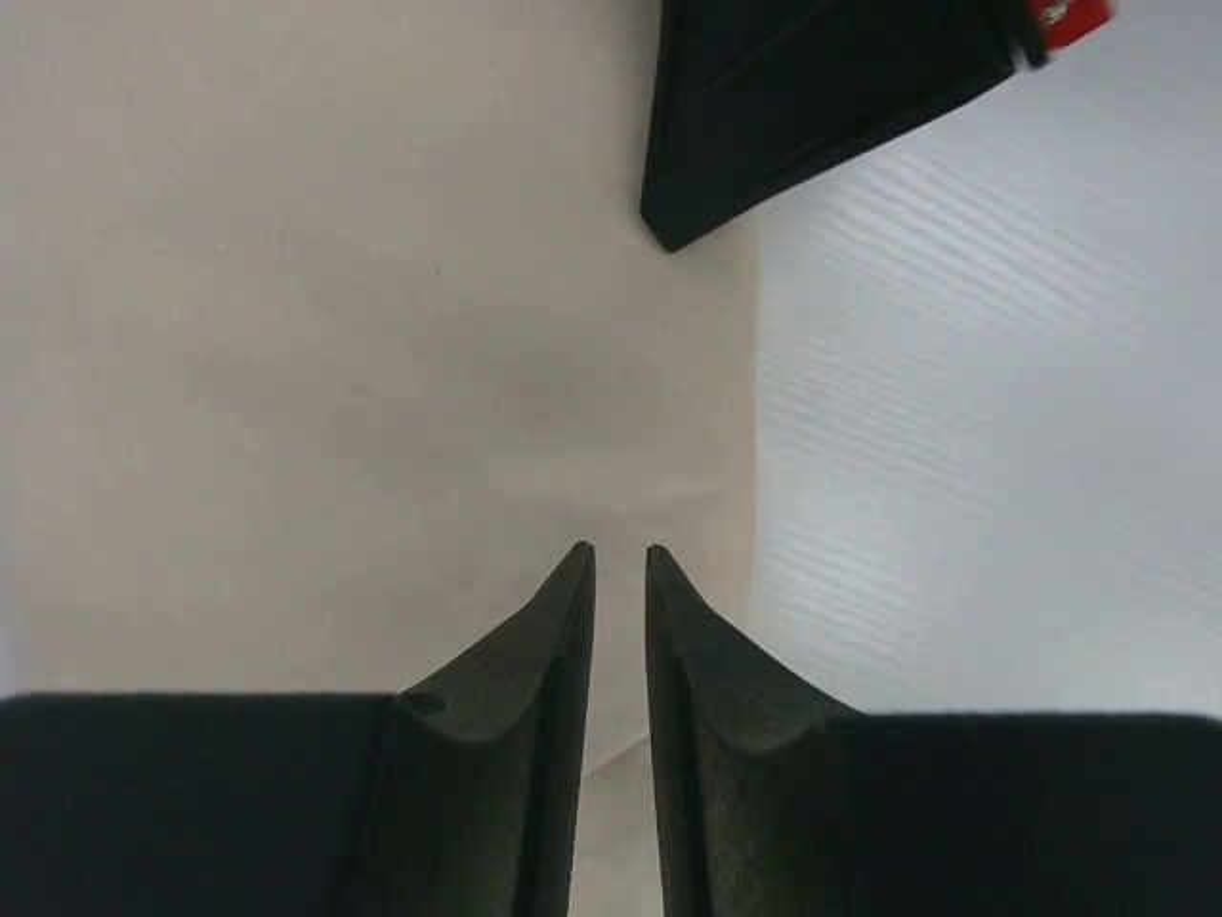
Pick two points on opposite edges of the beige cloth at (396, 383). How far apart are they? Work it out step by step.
True span ≈ 22.1 cm
Edges: (12, 383), (751, 383)
Span in the image = 751 - 12 = 739 px
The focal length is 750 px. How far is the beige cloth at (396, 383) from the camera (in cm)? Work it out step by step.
Distance from the camera = focal length × true span / span in the image = 750 × 22.1 / 739 = 22.4 cm
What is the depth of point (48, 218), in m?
0.209
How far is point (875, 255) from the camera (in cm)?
22.1
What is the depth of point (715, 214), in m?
0.163
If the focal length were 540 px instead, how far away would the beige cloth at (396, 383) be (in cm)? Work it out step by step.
Distance from the camera = focal length × true span / span in the image = 540 × 22.1 / 739 = 16.1 cm
